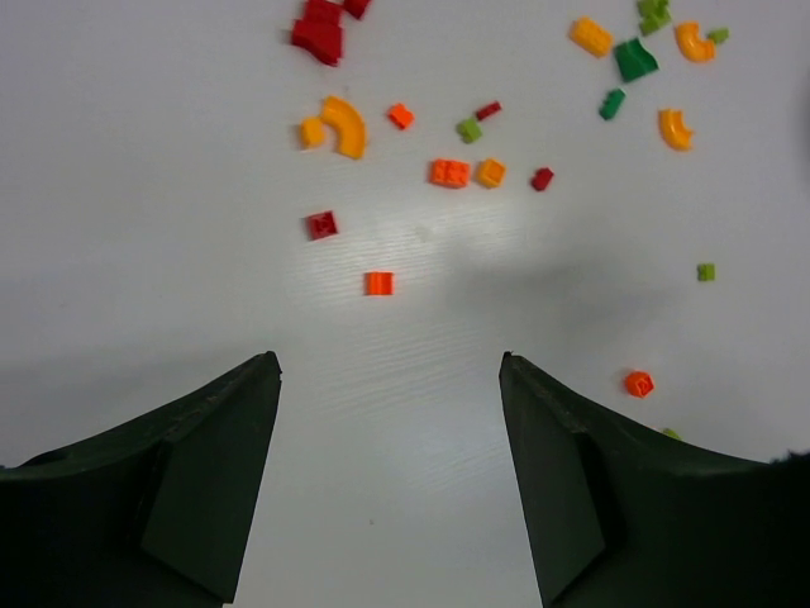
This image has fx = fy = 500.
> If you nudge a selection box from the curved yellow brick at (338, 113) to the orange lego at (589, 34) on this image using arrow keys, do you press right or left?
right
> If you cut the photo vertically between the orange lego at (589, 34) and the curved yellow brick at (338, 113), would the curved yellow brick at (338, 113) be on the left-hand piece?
yes
